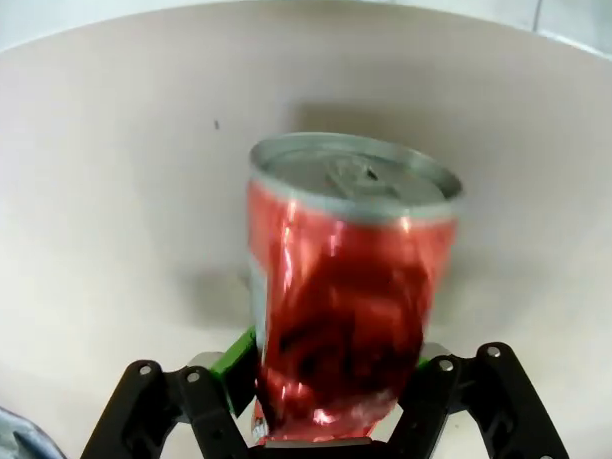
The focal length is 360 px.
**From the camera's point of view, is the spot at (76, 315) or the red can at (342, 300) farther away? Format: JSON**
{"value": "spot at (76, 315)"}

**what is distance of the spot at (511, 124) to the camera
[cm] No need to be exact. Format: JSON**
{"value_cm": 12}

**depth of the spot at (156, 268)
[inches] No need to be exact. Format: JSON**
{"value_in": 6}

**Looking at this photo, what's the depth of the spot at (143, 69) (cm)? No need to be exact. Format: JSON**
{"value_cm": 12}

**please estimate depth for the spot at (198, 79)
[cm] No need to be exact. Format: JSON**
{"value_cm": 12}

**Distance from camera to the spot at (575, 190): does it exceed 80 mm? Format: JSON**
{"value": true}

